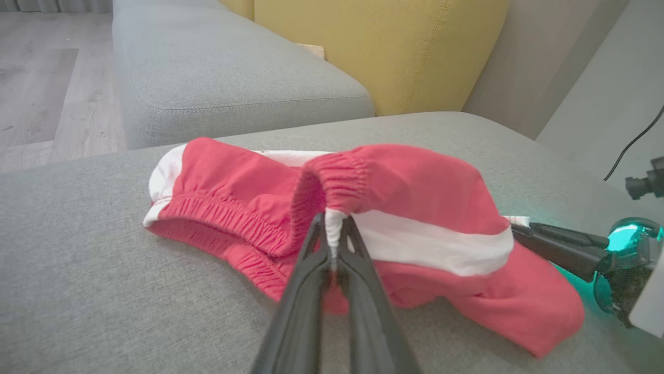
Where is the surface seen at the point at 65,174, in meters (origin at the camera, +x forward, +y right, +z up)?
(0.220, -0.245, 0.022)

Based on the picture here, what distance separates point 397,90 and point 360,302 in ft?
2.344

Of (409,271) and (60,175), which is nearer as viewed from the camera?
(409,271)

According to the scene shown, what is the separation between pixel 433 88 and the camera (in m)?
0.671

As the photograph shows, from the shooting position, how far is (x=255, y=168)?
0.587ft

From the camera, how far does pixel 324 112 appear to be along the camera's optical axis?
1.926ft

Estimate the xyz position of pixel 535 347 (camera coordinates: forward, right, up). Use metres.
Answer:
(0.144, 0.121, -0.089)

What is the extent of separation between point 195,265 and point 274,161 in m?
0.089

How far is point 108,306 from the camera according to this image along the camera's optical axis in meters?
0.136

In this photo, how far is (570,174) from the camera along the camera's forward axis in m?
0.405

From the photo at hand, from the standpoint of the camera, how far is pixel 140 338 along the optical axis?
5.04 inches

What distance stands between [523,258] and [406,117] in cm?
33.4

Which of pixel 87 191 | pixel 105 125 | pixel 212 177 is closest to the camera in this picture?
pixel 212 177

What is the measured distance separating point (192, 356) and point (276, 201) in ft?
0.312

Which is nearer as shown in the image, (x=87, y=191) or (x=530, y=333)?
(x=530, y=333)

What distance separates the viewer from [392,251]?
11.1 cm

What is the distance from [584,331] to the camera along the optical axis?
0.185m

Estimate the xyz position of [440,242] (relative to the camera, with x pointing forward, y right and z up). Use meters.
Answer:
(0.126, 0.054, -0.022)

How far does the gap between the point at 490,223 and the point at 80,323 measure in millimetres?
234

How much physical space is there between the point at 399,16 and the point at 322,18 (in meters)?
0.355

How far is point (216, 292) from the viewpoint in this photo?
15.3cm

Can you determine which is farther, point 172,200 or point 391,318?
point 172,200

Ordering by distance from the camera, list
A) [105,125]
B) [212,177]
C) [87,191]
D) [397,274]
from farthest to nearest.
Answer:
1. [105,125]
2. [87,191]
3. [212,177]
4. [397,274]
